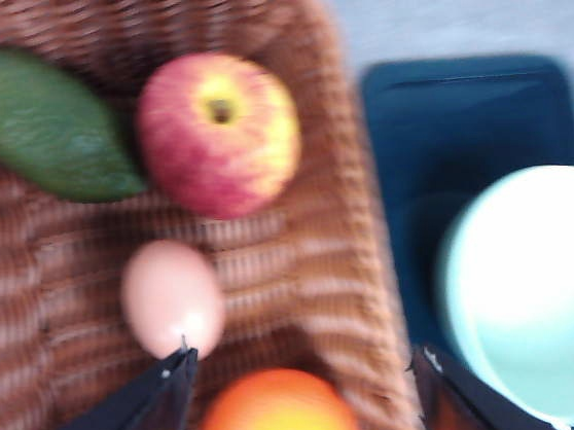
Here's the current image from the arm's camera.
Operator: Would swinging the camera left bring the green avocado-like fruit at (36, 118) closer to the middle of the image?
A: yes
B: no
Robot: A
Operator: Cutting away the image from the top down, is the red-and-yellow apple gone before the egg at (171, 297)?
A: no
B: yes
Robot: B
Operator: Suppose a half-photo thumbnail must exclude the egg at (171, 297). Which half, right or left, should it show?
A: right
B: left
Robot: A
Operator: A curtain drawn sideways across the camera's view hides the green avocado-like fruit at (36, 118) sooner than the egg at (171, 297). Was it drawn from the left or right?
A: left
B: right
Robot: A
